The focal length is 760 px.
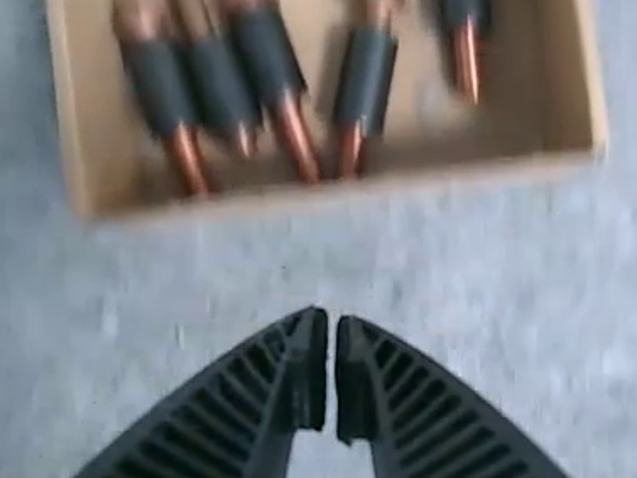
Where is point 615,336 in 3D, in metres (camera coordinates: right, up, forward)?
(0.098, -0.033, 0.248)

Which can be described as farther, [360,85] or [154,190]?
[154,190]

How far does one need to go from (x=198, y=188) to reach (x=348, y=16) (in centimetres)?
7.8

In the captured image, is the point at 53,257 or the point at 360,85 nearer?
the point at 360,85

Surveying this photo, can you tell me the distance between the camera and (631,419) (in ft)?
0.810

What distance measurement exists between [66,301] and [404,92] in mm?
134

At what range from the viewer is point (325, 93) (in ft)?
0.849

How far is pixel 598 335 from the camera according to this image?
24.8 centimetres

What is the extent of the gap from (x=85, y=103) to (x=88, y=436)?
11.1cm

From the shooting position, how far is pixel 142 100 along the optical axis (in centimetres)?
25.1

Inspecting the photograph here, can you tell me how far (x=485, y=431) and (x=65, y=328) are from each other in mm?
199

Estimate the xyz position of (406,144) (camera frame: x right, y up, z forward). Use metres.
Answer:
(0.030, 0.032, 0.255)

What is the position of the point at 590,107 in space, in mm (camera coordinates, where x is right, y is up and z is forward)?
(73, 35, 198)

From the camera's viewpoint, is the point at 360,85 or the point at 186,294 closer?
the point at 360,85

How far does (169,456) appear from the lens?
96mm

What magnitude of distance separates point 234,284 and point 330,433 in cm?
5.9

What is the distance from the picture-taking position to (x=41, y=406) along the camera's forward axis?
0.267 m

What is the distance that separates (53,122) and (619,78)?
194 millimetres

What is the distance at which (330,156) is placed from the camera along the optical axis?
25.8 cm

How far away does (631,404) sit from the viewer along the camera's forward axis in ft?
0.810

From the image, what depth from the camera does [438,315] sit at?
254mm
